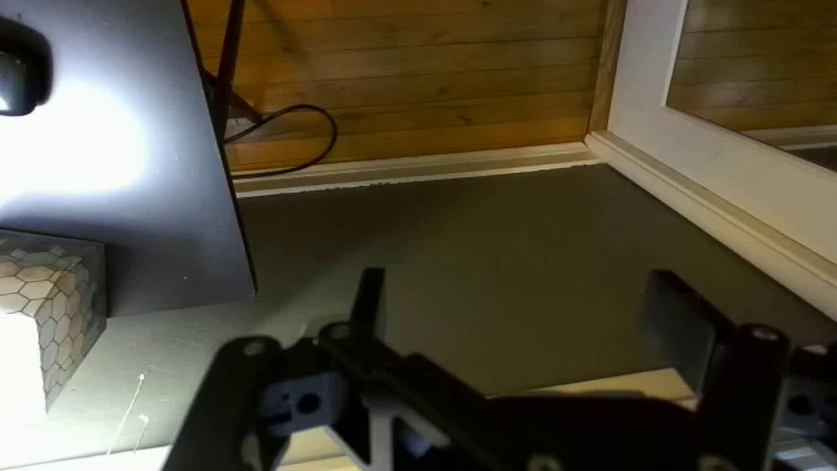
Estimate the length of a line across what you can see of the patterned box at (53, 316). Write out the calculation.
Physical size ≈ 16.0 cm
Edges: (53, 237), (53, 403)
Size in pixels = 403 − 237 = 166 px
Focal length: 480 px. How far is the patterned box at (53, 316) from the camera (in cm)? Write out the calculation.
Depth = focal length × physical size ÷ size in pixels = 480 × 16.0 ÷ 166 = 46.3 cm
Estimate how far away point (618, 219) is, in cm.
94.3
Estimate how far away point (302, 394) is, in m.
0.11
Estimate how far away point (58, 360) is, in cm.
43.1
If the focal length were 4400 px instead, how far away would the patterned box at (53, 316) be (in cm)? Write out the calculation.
Depth = focal length × physical size ÷ size in pixels = 4400 × 16.0 ÷ 166 = 424.1 cm
